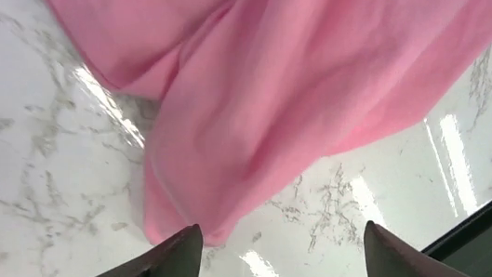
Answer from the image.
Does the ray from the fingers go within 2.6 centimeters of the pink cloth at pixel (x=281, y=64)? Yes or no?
yes

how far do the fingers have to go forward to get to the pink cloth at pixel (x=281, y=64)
9.8 centimeters or so.

